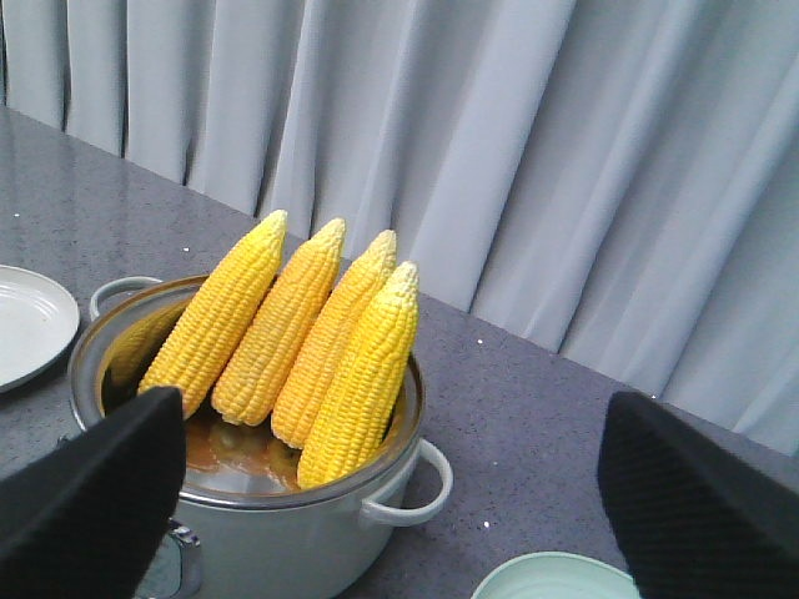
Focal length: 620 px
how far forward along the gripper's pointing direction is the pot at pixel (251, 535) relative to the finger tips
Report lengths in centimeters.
16.9 centimeters
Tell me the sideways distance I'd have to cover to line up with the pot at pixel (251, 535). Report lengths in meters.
left: 0.080 meters
